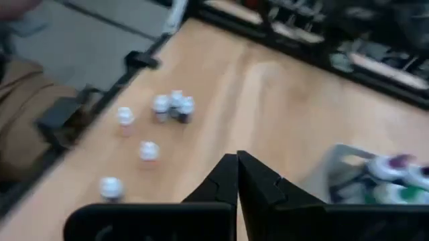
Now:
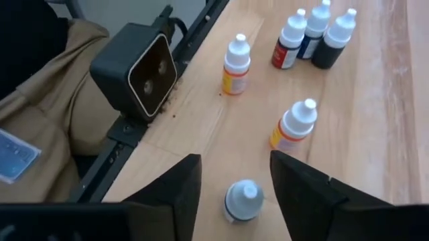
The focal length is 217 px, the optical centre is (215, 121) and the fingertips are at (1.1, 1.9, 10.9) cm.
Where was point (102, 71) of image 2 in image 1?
[46, 124]
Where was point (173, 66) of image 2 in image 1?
[88, 118]
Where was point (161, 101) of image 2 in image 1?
[75, 138]
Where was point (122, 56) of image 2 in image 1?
[57, 116]
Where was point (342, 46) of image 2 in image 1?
[187, 113]
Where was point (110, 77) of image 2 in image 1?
[50, 127]
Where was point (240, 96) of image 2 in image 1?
[128, 138]
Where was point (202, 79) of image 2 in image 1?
[107, 127]
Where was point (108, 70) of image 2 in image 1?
[50, 123]
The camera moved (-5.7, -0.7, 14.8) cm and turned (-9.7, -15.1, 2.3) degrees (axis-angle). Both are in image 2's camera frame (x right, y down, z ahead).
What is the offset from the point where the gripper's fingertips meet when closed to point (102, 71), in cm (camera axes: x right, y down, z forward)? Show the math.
In image 1: (46, 124)
Lens distortion: small
Without the rotation = (46, 124) rotated by (9.7, 15.1, -2.3) degrees = (122, 94)
Disparity in y = 94 - 71 = 23 px
Pixels from centre = 94 - 121 = -27 px
Depth = (focal length × move down - pixels from centre × move ahead) / disparity = (217 × (-0.7) - (-27) × 14.8) / 23 = (-151.9 - (-399.6)) / 23 = 247.7 / 23 = 10.8 cm
Right of the camera = (x - centre x) × depth / focal length = (102 - 215) × 10.8 / 217 = -5.6 cm
Down from the camera = (y - centre y) × depth / focal length = (71 - 121) × 10.8 / 217 = -2.5 cm
Offset = (right, down, depth) - fingertips = (-5.6, -2.5, 10.8) - (1.1, 1.9, 10.9) = (-6.7, -4.4, -0.1) cm
If I closed now, would that point be between the fingertips? no
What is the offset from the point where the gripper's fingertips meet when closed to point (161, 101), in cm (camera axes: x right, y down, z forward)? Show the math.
In image 1: (75, 138)
Lens distortion: small, but the point shifts too little to triangulate reliably
Depth ≈ 15.6 cm
Right of the camera = (x - centre x) × depth / focal length = (161 - 215) × 15.6 / 217 = -3.9 cm
Down from the camera = (y - centre y) × depth / focal length = (101 - 121) × 15.6 / 217 = -1.4 cm
Offset = (right, down, depth) - fingertips = (-3.9, -1.4, 15.6) - (1.1, 1.9, 10.9) = (-5.0, -3.3, 4.7) cm
If I closed now, would that point be between the fingertips? no
